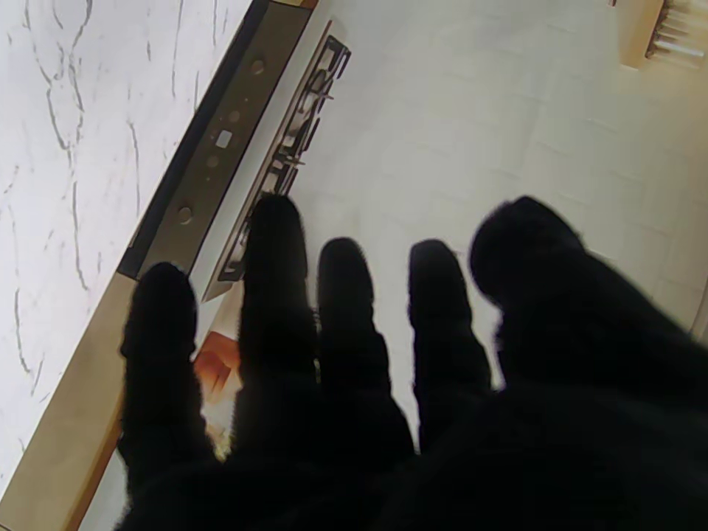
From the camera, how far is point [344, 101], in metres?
approx. 0.583 metres

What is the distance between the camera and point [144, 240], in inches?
approx. 20.3 inches

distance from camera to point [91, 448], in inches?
approx. 18.8 inches

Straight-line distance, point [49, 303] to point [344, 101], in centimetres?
approx. 45.3 centimetres

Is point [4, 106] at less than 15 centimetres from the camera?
no

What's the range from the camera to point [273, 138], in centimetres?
approx. 54.1 centimetres

